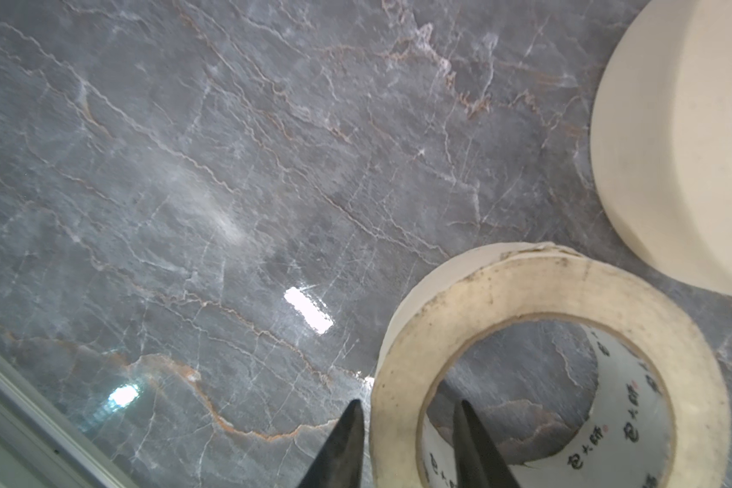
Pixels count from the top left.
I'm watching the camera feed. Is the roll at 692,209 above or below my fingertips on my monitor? Above
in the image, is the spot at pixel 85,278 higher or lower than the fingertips Higher
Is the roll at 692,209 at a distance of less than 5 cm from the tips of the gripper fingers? No
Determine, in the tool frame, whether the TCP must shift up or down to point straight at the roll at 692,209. Up
